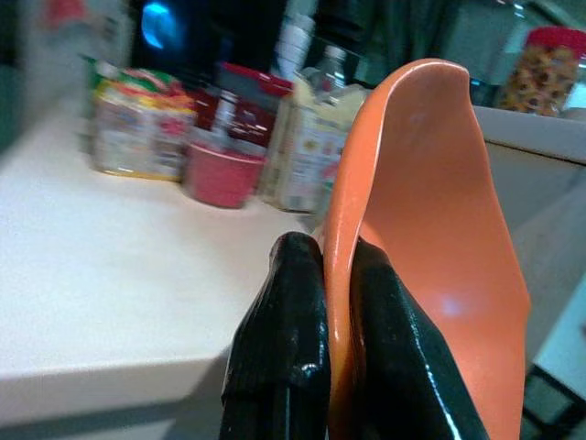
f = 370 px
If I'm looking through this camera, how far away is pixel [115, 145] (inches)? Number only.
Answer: 21.6
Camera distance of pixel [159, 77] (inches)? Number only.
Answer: 25.1
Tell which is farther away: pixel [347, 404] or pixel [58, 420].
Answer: pixel [58, 420]
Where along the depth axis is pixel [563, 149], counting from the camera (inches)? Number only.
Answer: 15.7
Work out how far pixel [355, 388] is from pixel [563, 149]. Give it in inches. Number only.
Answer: 17.6
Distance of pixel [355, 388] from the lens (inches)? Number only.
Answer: 2.5
